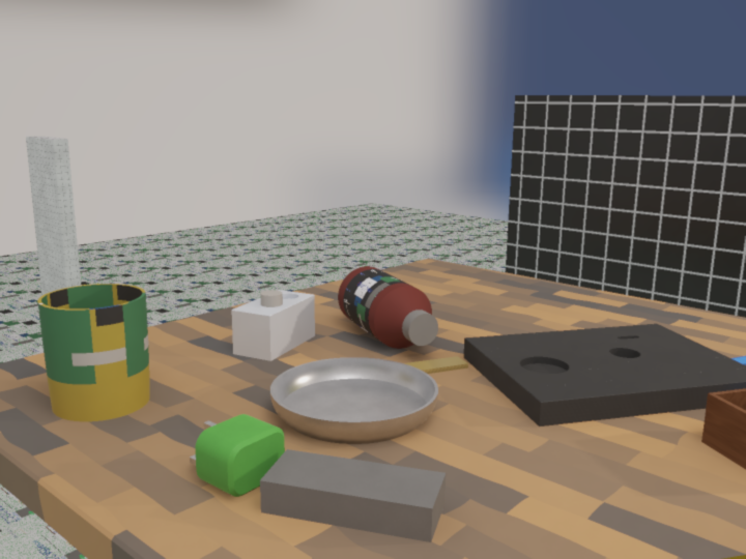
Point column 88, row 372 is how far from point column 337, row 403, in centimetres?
18.0

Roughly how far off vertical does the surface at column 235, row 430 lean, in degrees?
90

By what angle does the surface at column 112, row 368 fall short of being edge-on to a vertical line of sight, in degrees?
1

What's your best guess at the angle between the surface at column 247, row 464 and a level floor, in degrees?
90

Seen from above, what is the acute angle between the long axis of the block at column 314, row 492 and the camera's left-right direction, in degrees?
16

